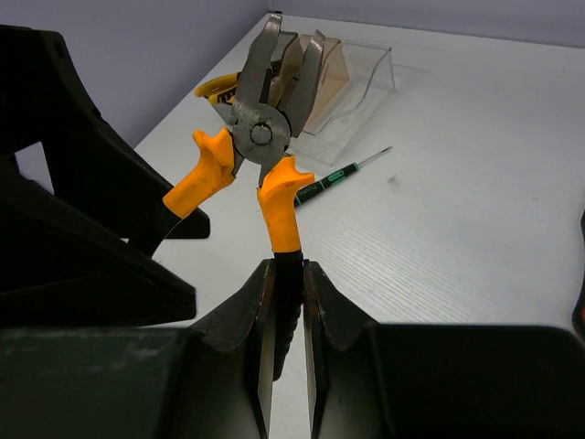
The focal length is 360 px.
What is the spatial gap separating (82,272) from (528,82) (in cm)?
49.5

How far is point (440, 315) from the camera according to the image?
1.061 ft

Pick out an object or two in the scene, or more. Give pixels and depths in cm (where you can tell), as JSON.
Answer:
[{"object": "clear bin", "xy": [369, 69]}, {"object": "orange pliers", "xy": [261, 127], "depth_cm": 12.6}]

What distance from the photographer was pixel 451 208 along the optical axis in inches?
14.69

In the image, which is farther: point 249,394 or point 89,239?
point 89,239

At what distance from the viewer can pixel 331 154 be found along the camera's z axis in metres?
0.476

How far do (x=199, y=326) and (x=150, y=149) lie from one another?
0.634 metres

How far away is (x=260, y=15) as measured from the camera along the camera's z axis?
0.780 meters

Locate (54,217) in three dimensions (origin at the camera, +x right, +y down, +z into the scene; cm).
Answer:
(-7.1, 0.0, 10.7)

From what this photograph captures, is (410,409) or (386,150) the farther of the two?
(386,150)

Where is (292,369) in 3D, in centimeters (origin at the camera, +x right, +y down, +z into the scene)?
(0.4, 14.7, 34.8)

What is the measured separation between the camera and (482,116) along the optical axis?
1.373 ft

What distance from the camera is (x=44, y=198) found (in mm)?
109

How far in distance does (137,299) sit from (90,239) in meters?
0.028

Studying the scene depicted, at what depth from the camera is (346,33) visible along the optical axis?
2.014 ft

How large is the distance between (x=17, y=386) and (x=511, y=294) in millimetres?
358

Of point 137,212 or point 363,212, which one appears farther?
point 363,212

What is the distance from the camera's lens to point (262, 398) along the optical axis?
87 millimetres
